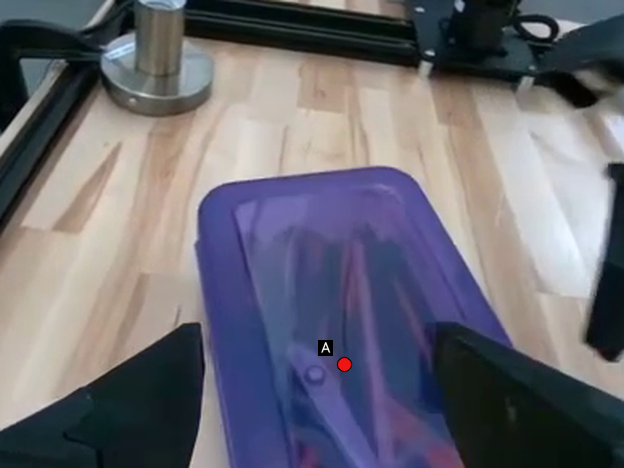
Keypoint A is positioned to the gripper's right.
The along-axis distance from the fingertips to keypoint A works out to four inches.
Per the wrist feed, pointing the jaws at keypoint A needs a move down.
